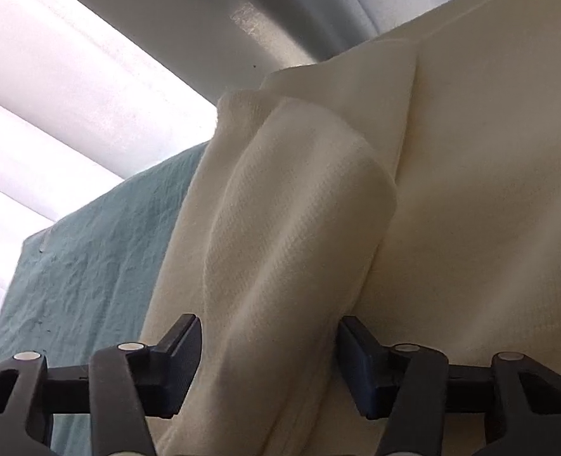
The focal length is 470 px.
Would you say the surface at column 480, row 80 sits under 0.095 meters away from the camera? no
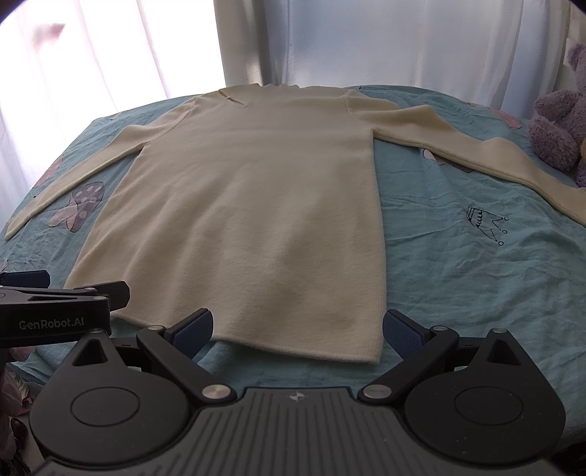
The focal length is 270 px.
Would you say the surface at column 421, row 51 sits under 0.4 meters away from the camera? no
